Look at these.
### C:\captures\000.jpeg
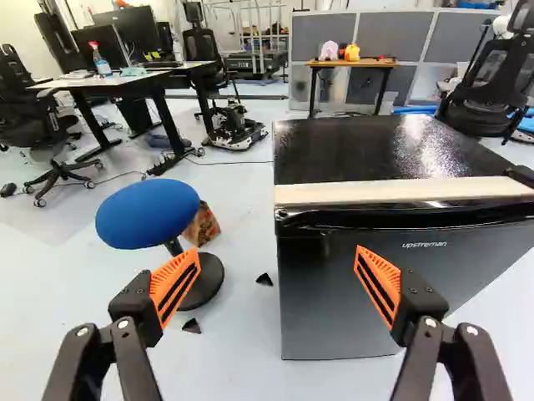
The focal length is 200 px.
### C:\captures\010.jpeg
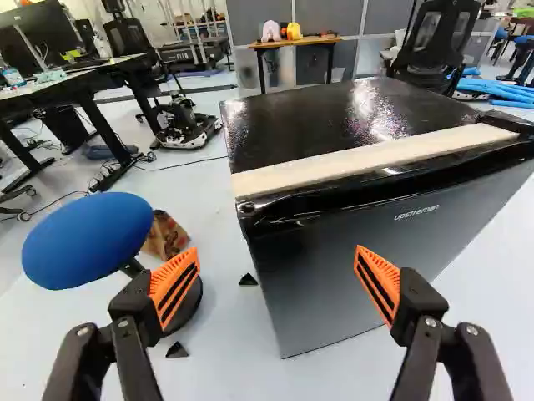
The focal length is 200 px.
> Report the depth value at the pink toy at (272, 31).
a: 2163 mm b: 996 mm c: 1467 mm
a
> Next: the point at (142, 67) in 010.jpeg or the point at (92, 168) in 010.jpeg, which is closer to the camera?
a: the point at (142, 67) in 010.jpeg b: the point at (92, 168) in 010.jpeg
a
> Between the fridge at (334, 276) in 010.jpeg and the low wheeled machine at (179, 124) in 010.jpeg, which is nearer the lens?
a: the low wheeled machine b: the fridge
b
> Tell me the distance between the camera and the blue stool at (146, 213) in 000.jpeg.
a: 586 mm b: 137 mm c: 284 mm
a
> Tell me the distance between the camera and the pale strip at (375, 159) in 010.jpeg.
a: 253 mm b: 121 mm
a
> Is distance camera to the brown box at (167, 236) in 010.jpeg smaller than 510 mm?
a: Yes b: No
b
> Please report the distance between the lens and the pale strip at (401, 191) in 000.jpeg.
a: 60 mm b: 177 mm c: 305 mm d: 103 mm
c
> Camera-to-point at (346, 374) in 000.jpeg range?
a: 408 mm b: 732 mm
b
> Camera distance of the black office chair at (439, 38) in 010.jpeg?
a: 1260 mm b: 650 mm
a
